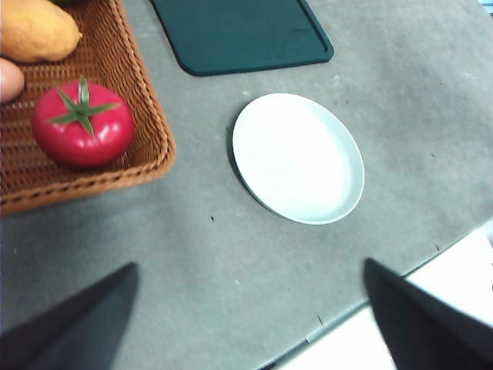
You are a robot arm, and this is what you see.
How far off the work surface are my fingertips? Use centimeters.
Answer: about 24 cm
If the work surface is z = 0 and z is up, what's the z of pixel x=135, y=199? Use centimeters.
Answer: about 0 cm
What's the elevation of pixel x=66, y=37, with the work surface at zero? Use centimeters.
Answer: about 5 cm
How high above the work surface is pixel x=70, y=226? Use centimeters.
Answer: about 0 cm
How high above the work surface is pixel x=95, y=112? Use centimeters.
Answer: about 8 cm
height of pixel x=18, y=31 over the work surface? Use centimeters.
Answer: about 6 cm
